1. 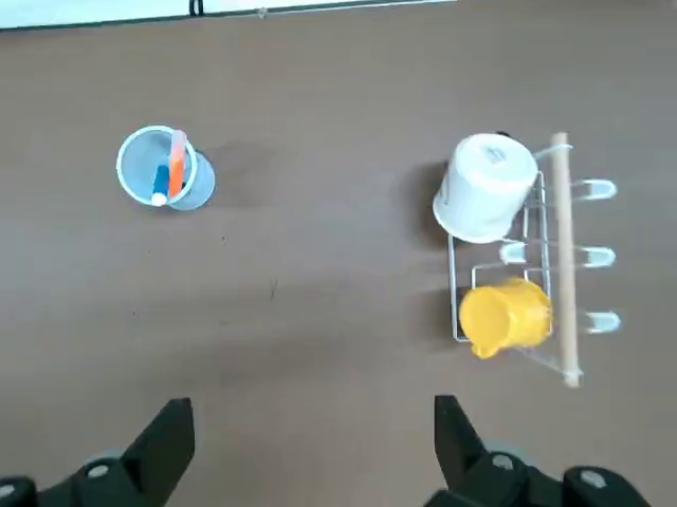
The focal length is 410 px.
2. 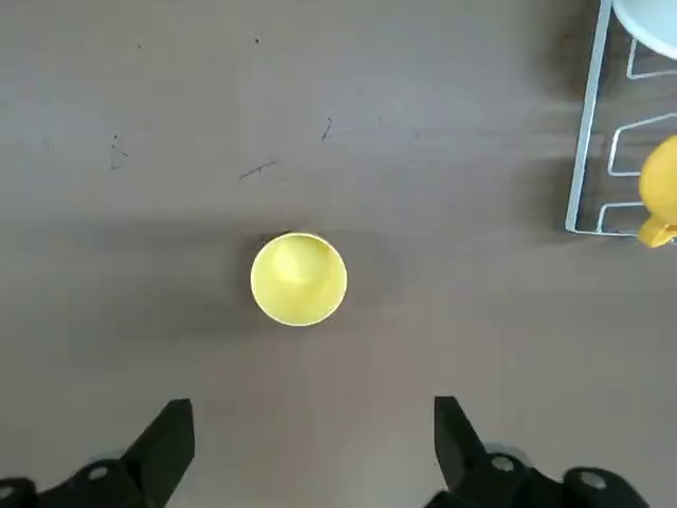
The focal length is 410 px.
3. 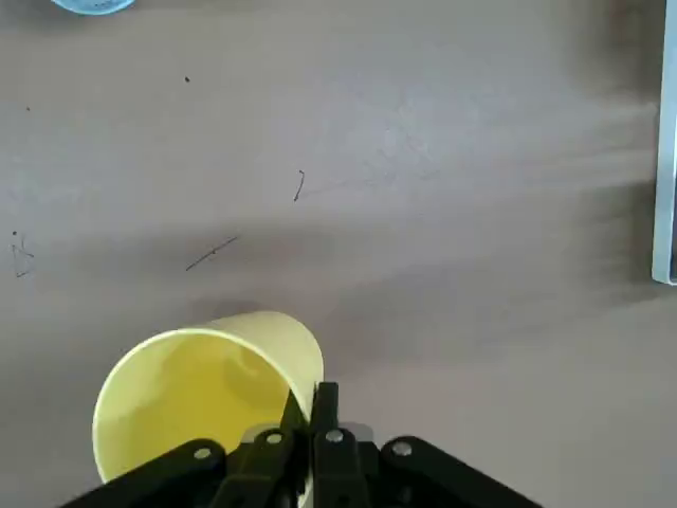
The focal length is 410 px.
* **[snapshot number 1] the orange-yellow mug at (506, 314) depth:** 41.0 cm.
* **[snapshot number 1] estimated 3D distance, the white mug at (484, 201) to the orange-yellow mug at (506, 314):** 11.7 cm.
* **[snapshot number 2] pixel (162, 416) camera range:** 12.7 cm.
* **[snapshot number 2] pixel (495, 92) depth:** 38.0 cm.
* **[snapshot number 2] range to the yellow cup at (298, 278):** 38.2 cm.
